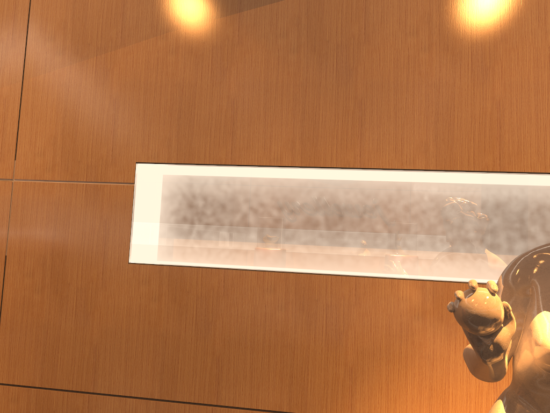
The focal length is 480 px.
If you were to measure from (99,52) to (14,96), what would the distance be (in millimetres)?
417

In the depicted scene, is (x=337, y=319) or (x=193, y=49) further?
(x=193, y=49)

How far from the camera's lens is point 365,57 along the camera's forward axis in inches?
72.2

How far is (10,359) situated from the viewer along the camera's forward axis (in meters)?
1.93

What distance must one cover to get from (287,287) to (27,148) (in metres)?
1.24

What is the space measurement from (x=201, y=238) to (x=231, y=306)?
288 mm

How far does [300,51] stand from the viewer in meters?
1.87

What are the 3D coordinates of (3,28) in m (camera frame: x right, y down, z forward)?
(-1.18, -0.77, 2.07)

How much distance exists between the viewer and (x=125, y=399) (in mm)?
1850

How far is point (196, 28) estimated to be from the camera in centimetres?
194

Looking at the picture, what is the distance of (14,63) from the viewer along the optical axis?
2.05m

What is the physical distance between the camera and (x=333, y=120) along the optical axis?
6.01 ft

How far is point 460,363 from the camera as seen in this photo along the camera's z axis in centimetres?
169

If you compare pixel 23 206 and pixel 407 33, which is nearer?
pixel 407 33

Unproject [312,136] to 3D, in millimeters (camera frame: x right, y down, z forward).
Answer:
(144, -268, 1837)

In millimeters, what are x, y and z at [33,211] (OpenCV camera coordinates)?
(-1001, 19, 1976)

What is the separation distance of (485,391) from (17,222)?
1923 mm

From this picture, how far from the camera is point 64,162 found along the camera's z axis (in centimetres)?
197

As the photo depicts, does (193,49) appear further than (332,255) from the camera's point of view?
Yes

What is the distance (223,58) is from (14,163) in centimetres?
99

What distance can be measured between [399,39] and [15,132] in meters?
1.62
